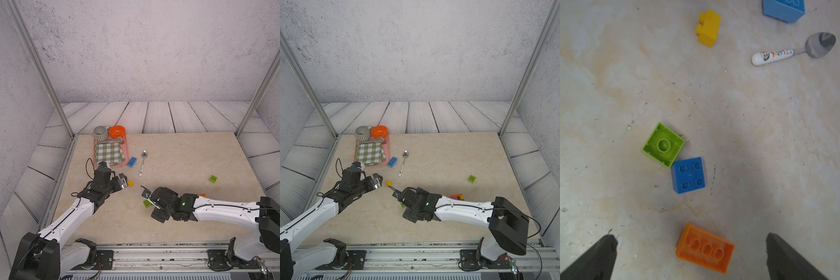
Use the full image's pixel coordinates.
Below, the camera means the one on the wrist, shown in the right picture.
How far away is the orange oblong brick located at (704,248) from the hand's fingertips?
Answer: ~96 mm.
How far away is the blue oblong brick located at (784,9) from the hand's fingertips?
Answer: ~304 mm.
